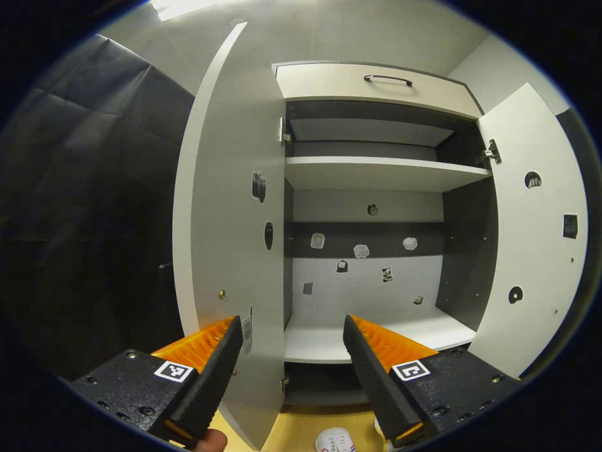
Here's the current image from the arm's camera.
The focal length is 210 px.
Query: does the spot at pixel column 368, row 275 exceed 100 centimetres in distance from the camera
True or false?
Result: False
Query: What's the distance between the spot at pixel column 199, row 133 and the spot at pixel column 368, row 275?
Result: About 57.2 centimetres, straight-line.
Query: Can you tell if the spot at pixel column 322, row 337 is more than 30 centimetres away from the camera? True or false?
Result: True
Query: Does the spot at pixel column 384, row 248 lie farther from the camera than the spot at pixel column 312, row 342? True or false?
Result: True
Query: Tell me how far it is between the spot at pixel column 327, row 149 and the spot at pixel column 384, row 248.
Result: Close to 36.5 centimetres.
